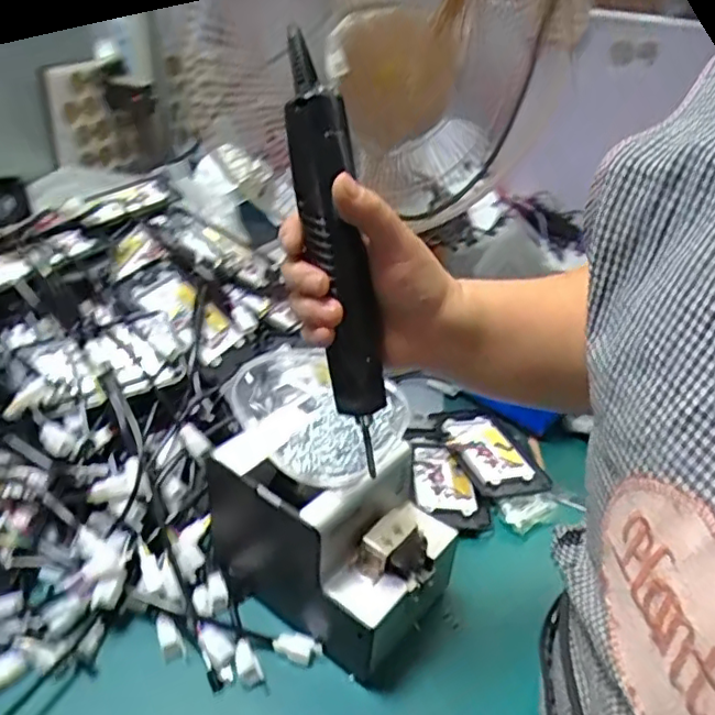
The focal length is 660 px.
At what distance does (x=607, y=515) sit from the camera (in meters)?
0.33

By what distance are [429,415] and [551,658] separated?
16.76 inches

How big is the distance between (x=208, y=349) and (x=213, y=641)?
298 mm

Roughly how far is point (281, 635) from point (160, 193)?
0.61 meters

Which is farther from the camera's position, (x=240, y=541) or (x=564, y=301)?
(x=240, y=541)

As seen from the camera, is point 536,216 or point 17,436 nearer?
point 17,436

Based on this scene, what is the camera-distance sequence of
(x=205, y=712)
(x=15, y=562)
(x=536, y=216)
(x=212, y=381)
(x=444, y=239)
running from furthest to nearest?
(x=536, y=216)
(x=444, y=239)
(x=212, y=381)
(x=15, y=562)
(x=205, y=712)

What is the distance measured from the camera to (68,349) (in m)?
0.66

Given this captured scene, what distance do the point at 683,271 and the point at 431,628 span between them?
413 millimetres

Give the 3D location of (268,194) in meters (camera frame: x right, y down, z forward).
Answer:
(-0.137, -0.253, 1.029)

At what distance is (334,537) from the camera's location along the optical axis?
50.8 centimetres

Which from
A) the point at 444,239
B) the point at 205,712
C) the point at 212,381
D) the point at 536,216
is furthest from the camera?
the point at 536,216

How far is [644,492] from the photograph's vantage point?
0.955 feet

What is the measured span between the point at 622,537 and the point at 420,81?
0.53 m

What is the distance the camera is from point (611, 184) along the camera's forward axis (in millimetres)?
327

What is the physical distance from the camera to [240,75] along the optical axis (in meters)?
0.87

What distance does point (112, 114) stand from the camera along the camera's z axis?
106.2 cm

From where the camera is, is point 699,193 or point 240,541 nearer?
point 699,193

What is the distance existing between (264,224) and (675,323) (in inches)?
31.72

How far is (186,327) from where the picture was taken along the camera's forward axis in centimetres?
70.9

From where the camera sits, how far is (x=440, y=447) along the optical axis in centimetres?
76.1

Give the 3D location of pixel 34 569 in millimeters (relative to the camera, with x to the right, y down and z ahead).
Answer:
(-283, 186, 583)

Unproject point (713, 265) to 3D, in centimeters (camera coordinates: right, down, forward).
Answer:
(14.8, -3.8, 27.6)
